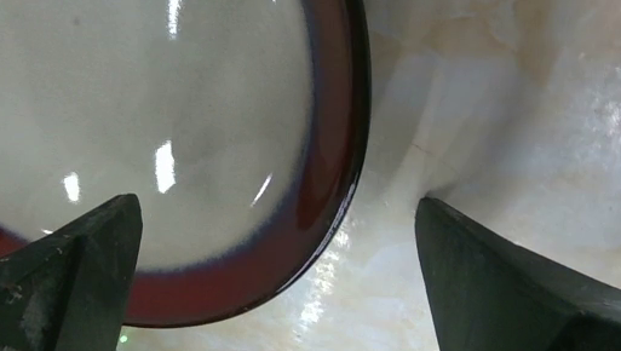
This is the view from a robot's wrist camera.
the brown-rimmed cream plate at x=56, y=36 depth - 15.0 centimetres.
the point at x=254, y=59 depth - 13.4 centimetres.
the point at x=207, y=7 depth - 13.1 centimetres.
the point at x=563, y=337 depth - 7.7 centimetres.
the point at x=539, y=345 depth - 8.4 centimetres.
